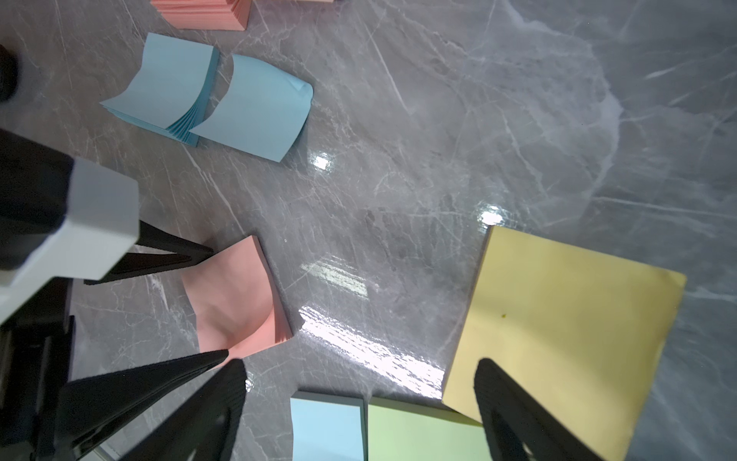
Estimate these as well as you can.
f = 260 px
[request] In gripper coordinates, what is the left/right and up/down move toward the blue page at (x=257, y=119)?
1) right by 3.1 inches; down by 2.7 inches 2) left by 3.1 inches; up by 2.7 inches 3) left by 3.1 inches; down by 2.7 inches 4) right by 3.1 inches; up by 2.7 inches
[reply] 2)
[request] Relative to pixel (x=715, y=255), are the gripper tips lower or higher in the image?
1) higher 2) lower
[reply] 2)
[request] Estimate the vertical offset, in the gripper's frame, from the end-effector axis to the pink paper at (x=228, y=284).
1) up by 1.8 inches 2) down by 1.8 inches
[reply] 2)
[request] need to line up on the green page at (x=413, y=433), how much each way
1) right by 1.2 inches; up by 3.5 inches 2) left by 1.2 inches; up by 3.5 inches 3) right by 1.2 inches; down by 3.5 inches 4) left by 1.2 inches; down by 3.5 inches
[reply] 3)
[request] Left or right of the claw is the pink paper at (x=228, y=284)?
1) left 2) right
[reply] 1)
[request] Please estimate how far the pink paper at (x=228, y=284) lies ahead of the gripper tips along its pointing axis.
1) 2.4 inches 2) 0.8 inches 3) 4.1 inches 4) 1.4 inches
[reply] 3)
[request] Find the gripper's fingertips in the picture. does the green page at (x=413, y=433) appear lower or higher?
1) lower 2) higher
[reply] 1)
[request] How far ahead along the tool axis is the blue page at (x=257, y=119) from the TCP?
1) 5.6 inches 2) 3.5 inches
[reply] 1)
